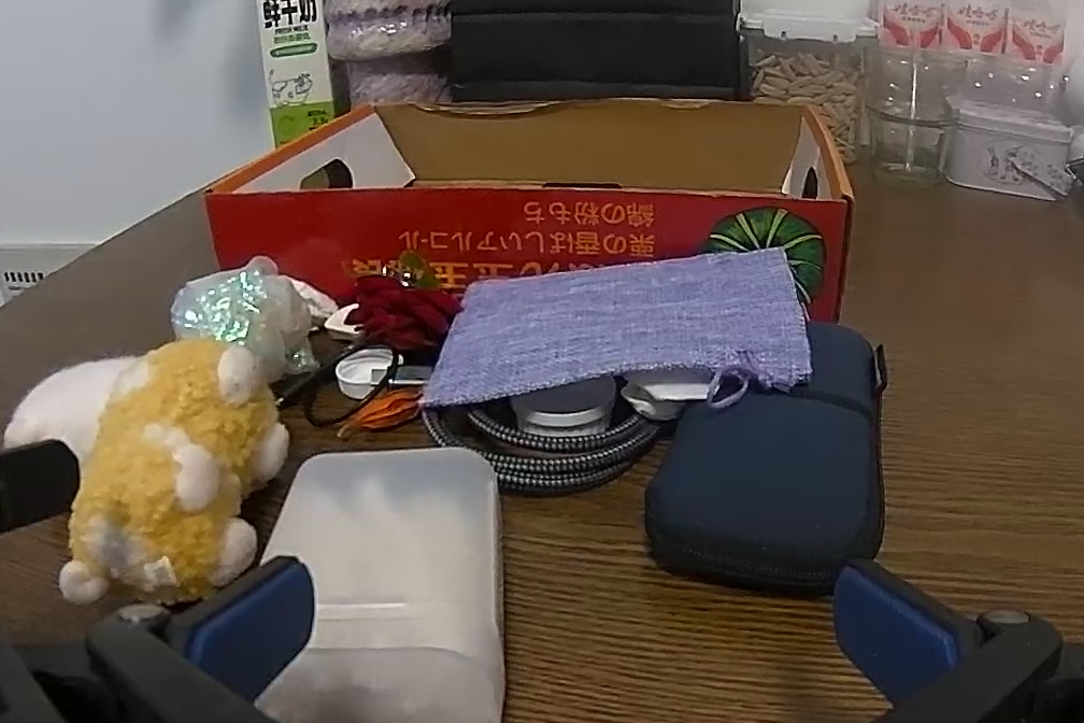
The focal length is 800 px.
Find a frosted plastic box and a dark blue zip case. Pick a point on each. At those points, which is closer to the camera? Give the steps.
Frosted plastic box: at (399, 600), depth ~ 18.2 cm
Dark blue zip case: at (775, 471), depth ~ 24.0 cm
Comparison: 18.2 < 24.0
Closer to the camera: frosted plastic box
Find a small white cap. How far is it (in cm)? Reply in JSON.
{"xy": [367, 371], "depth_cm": 33.8}
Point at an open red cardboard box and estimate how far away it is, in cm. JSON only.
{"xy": [533, 235], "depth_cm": 36.8}
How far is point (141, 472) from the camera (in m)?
0.21
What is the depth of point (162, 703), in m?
0.07
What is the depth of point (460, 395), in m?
0.29
